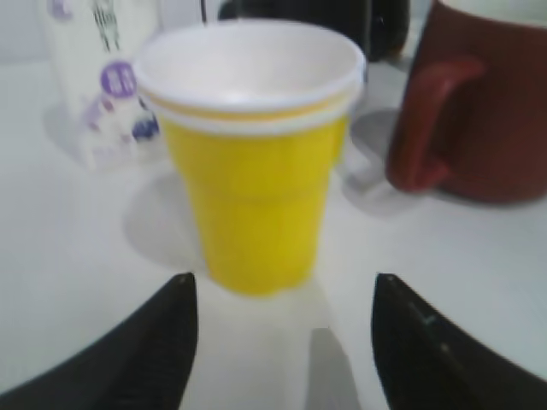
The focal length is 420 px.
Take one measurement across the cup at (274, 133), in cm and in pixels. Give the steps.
True span ≈ 9.1 cm
Endpoints: (232, 22), (317, 242)
Apparent span = √((317 - 232)² + (242 - 22)²) = 236 px
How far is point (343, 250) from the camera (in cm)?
17.9
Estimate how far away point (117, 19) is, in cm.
19.4
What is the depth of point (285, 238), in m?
0.145
